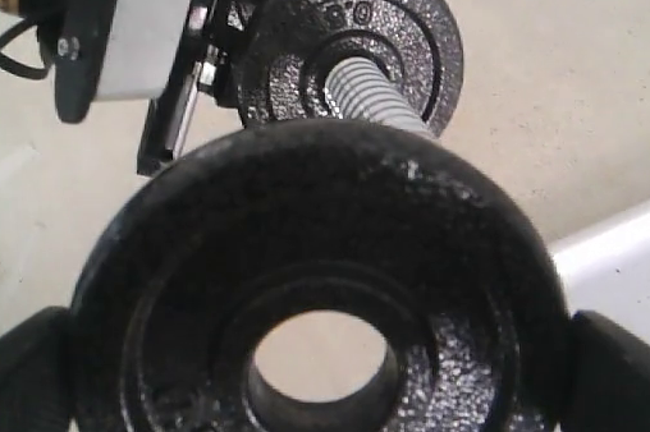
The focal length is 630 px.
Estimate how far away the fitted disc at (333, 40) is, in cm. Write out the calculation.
True size ≈ 8.0 cm
Edge pixels: (251, 36), (462, 48)
Apparent size = √((462 - 251)² + (48 - 36)²) = 211 px
Distance = focal length × true size / apparent size = 630 × 8.0 / 211 = 23.9 cm
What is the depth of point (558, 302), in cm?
10.0
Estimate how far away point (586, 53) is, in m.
0.366
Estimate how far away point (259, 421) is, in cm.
7.8
